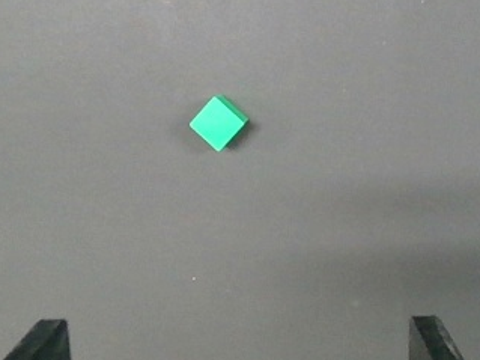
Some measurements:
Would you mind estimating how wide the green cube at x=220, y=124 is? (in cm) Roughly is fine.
4
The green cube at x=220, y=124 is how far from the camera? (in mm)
523
